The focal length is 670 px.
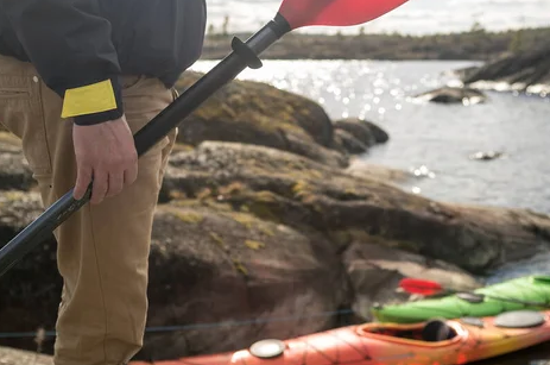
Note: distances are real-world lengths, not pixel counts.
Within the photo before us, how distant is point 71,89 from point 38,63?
119mm

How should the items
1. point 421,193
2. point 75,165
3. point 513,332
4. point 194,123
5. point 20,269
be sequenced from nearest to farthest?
point 75,165
point 20,269
point 513,332
point 194,123
point 421,193

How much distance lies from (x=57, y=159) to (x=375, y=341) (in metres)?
6.08

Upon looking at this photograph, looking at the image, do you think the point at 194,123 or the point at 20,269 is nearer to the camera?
the point at 20,269

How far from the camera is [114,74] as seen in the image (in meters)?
1.79

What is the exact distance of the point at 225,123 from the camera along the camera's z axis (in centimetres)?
1267

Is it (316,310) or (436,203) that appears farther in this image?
(436,203)

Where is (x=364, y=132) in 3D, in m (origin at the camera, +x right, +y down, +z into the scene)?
(3.36, -1.88, 25.35)

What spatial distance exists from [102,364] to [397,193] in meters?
9.21

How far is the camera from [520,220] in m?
12.7

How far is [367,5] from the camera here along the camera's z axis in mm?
2588

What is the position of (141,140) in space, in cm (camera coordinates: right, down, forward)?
(-40, -12, 202)

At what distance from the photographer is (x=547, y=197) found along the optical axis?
1819 centimetres

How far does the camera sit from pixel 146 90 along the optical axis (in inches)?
83.5

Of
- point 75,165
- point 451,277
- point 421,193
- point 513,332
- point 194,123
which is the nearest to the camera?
point 75,165

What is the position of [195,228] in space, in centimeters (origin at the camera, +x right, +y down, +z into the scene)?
(-92, 54, 783)

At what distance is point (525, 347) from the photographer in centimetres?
830

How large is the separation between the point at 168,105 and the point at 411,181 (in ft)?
57.8

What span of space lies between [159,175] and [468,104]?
4526cm

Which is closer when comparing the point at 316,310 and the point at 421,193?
the point at 316,310

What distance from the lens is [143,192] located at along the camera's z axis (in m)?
2.10

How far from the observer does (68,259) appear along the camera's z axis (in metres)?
2.15

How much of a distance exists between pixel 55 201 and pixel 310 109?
47.6 ft
